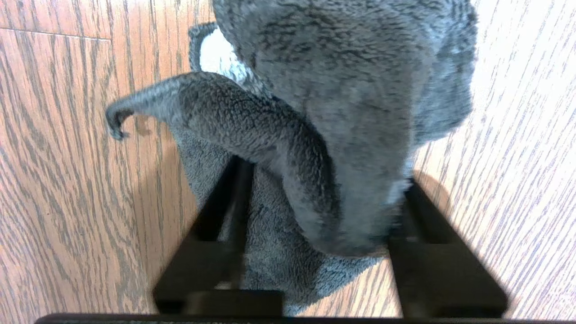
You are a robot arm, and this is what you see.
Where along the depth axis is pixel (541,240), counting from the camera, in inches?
6.4 in
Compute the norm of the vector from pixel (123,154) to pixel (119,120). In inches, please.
0.7 in
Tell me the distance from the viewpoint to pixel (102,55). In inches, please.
5.0 in
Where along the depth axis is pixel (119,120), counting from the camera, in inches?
5.3 in
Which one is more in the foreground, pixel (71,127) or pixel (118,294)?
pixel (71,127)
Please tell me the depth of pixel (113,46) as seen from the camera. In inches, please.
5.0 in
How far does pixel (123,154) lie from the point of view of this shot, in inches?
5.7 in
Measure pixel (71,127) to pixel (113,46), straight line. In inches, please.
1.8 in
